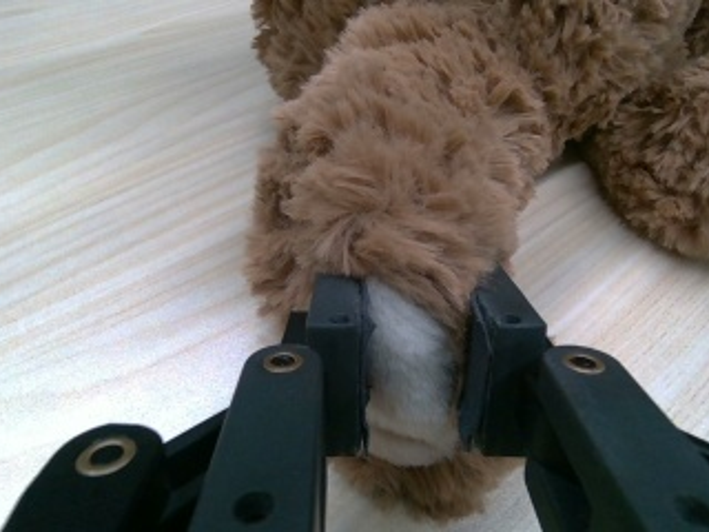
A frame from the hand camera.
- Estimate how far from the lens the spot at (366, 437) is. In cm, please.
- Approximately 8.1cm.
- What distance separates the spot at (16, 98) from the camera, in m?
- Approximately 0.203m.
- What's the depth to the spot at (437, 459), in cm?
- Approximately 8.8cm.
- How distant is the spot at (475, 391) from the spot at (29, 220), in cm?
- Approximately 15.3cm.
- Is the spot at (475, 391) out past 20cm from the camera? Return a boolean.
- False
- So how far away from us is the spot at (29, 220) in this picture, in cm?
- Approximately 15.8cm.
